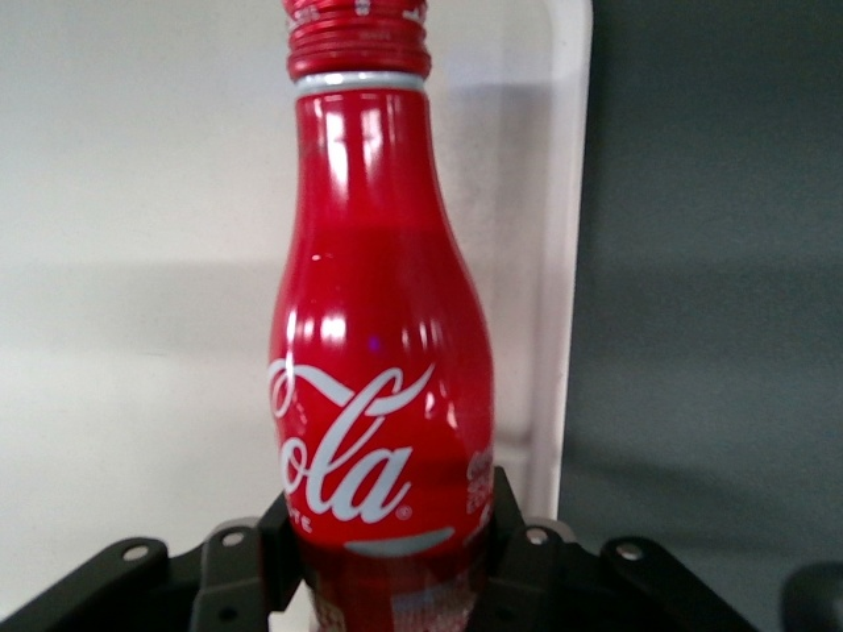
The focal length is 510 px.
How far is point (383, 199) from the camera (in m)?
0.094
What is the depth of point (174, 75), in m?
0.171
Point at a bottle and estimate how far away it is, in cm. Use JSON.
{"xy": [382, 356], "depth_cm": 9.5}
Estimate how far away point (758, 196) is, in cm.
15.1
